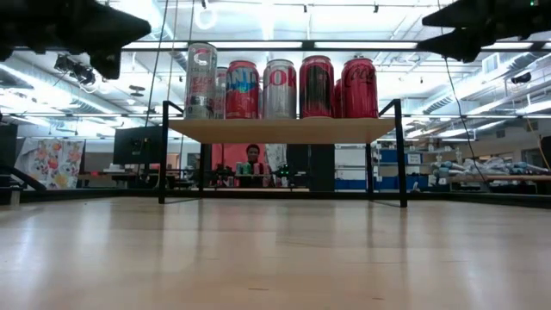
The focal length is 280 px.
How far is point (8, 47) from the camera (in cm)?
39.4
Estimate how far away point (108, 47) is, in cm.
36.2
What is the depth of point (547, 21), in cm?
38.8
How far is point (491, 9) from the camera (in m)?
0.36
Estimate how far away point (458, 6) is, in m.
0.40
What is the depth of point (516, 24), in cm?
39.9
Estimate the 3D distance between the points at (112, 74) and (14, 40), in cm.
11.0
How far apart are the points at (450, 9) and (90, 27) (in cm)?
47.6
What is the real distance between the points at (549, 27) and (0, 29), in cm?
71.0
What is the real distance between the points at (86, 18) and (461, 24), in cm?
48.9
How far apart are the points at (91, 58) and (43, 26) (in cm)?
7.7
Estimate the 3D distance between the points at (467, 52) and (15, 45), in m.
0.69
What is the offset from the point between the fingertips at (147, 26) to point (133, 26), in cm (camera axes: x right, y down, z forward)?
-1.1, 0.6, -1.3
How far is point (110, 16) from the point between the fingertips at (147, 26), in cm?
4.1
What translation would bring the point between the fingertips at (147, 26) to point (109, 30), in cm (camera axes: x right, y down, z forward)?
-3.4, 1.6, -2.4
